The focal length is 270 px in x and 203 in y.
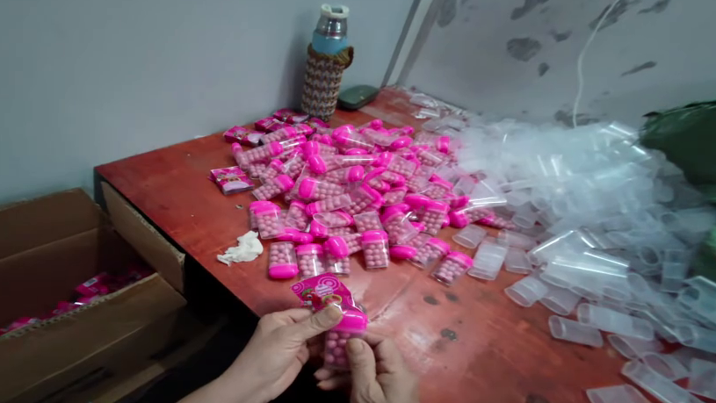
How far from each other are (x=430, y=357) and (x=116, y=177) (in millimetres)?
593

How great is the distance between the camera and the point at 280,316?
0.763 feet

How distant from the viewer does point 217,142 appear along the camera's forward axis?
0.557 metres

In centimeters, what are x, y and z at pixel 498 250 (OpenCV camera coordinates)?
(21.8, 10.8, 46.9)

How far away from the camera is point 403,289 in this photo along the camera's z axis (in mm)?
372

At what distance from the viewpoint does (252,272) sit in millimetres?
333

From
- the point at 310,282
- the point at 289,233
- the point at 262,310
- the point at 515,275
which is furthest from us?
the point at 515,275

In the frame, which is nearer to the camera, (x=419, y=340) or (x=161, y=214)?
(x=419, y=340)

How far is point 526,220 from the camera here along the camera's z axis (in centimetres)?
51.4

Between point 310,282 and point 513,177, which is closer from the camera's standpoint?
point 310,282

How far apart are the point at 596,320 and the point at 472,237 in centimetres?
20.4

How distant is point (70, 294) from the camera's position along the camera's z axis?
18.28 inches

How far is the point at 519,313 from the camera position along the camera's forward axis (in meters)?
0.392

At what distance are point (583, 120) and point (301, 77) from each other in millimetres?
664

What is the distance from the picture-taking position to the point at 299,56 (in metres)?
0.639

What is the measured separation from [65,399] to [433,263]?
683mm

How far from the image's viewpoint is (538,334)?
37.2cm

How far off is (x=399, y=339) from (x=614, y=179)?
1.504ft

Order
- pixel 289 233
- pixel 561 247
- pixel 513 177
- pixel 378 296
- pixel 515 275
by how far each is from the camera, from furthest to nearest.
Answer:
1. pixel 513 177
2. pixel 561 247
3. pixel 515 275
4. pixel 289 233
5. pixel 378 296

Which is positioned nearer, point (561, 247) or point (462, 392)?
point (462, 392)

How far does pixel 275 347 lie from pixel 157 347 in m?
0.472

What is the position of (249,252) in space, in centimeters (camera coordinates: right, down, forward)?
(-14.7, 9.0, 34.4)

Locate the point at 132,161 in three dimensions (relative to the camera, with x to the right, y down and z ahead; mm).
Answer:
(-410, -101, 463)
